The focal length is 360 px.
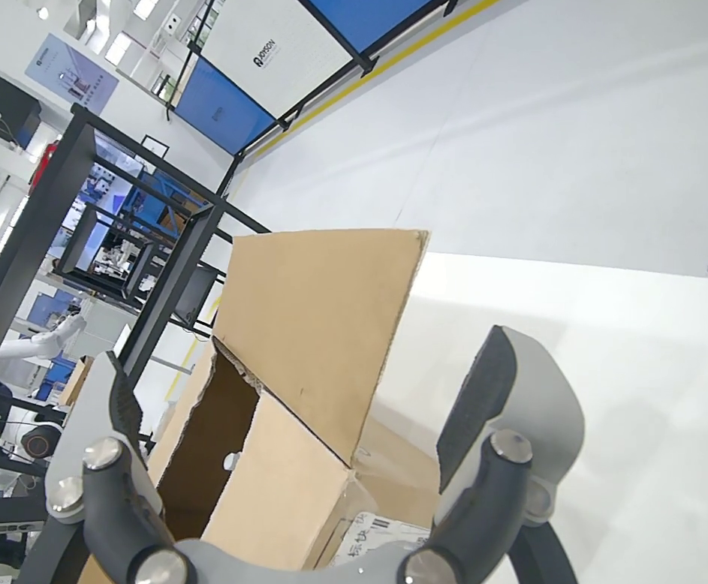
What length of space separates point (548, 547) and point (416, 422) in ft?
0.930

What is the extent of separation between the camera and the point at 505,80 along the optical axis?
1.572m

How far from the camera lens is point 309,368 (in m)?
0.211

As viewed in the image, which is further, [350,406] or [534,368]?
[350,406]

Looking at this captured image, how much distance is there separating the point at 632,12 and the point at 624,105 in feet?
1.474

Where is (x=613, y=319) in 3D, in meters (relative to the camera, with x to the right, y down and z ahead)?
(0.184, 0.021, 0.268)

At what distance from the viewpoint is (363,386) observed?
16.9cm

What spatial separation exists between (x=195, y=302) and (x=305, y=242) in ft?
4.326

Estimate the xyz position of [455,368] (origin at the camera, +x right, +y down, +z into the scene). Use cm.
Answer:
(9.3, 7.3, 34.1)

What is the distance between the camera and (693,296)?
0.239m

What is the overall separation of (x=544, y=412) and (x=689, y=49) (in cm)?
146.9

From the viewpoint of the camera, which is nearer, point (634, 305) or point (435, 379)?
point (634, 305)

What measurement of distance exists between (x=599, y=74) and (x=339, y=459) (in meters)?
1.535

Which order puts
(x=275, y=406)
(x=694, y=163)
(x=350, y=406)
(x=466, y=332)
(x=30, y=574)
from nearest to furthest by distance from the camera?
1. (x=30, y=574)
2. (x=350, y=406)
3. (x=275, y=406)
4. (x=466, y=332)
5. (x=694, y=163)

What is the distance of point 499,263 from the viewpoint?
0.364 meters

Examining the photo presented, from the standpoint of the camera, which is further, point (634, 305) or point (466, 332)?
point (466, 332)

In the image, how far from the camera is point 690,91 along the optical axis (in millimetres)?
962

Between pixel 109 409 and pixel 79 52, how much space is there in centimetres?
369.1

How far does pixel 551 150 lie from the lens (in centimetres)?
121.1

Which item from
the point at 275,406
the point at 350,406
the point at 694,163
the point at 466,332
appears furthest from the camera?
the point at 694,163

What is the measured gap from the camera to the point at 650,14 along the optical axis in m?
1.179

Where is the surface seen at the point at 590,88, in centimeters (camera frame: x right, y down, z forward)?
(76.4, -65.3, 122.1)

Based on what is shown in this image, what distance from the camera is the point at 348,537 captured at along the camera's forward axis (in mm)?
172
